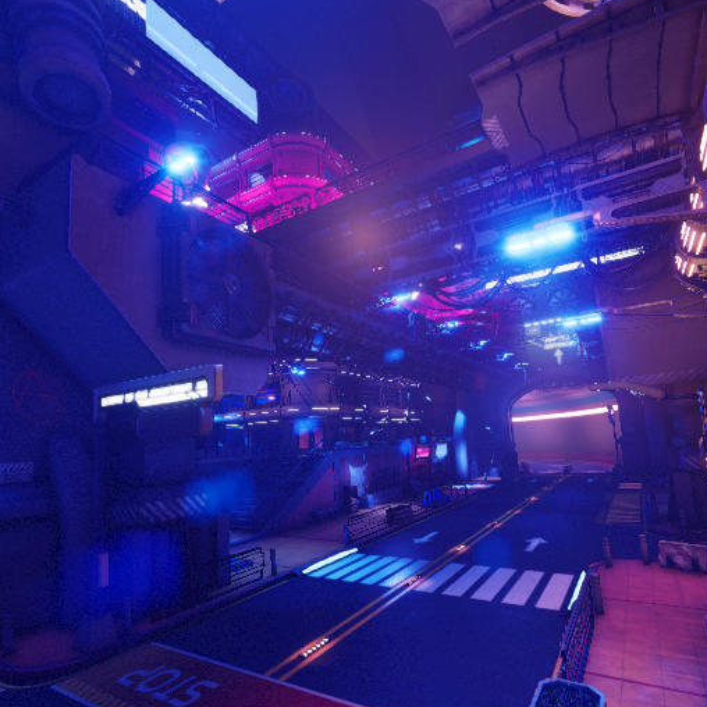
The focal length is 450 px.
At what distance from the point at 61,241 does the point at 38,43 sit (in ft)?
24.7

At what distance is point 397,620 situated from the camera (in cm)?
1293

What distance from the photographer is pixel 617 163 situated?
68.0 ft

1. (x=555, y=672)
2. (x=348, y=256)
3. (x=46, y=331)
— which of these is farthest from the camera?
(x=348, y=256)

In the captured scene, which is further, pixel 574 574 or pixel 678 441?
pixel 678 441

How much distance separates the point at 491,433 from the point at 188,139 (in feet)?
167

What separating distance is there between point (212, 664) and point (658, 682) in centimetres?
1018

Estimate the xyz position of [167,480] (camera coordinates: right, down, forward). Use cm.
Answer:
(-688, 477, 1627)

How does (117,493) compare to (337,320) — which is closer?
(117,493)

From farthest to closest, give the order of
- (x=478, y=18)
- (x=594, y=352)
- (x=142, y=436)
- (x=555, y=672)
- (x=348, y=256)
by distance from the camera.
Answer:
(x=594, y=352), (x=348, y=256), (x=142, y=436), (x=555, y=672), (x=478, y=18)

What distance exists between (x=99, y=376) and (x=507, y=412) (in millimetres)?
52015

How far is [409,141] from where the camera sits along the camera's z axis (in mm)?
74377

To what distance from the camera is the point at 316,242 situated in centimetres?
2839

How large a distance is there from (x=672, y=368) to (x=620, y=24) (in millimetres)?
19768

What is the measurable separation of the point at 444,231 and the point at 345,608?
62.1 feet

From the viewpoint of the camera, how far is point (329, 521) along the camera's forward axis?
29.5 meters

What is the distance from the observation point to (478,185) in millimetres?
23103

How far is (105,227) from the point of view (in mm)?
12863

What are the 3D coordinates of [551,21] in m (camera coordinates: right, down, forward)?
(25.94, -43.00, 61.35)

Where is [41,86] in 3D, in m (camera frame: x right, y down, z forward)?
(-10.14, -8.58, 15.23)

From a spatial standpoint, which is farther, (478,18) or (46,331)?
(46,331)

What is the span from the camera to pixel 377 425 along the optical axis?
51.0m

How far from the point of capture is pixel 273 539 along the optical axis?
24662mm
